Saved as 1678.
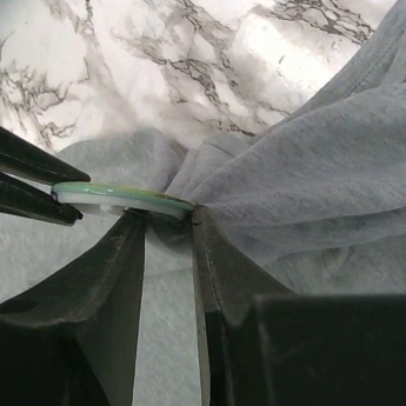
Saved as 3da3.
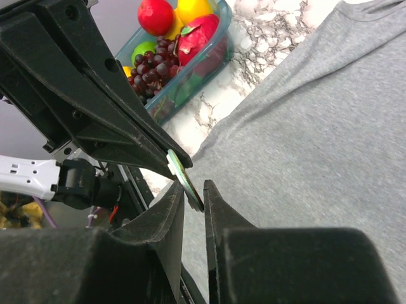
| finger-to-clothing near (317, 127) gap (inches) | 10.9 |
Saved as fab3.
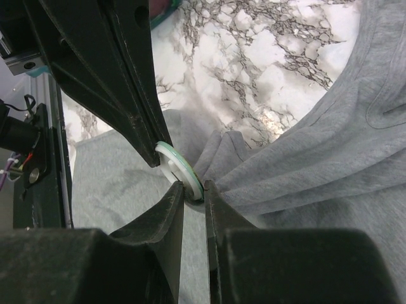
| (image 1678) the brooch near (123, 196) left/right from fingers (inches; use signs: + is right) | -0.5 |
